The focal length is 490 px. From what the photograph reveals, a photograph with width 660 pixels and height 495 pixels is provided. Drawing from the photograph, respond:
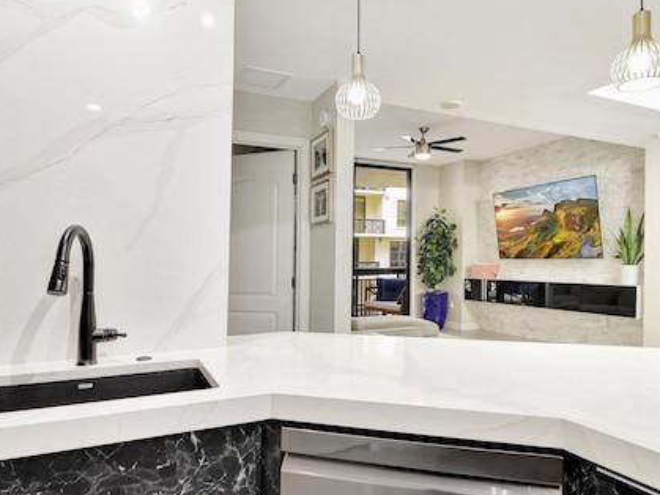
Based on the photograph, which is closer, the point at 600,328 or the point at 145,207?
the point at 145,207

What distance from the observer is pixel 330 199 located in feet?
12.8

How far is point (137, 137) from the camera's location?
168 cm

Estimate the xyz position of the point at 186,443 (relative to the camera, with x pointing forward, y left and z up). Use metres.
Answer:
(1.04, 0.30, -0.41)

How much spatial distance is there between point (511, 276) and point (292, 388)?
6.89 meters

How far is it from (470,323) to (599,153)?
10.8ft

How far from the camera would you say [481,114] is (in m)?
4.68

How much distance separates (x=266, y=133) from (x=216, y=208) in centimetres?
267

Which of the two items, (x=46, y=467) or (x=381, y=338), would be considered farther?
(x=381, y=338)

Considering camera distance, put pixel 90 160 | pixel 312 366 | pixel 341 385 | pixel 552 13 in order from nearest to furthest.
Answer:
pixel 341 385 < pixel 312 366 < pixel 90 160 < pixel 552 13

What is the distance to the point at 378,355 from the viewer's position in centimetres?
152

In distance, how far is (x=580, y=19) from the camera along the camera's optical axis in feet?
9.46

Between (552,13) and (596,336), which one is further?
(596,336)

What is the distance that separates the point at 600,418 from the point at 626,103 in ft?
13.7

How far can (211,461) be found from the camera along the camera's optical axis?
1.05 m

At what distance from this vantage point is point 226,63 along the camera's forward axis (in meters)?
1.82

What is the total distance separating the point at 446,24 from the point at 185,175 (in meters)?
2.07

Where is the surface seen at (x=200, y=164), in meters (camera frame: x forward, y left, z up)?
(1.77, 0.44, 0.28)

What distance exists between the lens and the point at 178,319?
1.70 meters

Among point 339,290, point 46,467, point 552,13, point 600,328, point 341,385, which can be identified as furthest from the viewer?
point 600,328

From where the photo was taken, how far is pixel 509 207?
7304 millimetres

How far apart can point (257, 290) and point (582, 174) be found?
4.74m

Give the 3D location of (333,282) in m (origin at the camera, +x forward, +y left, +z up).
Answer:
(3.90, -0.03, -0.28)
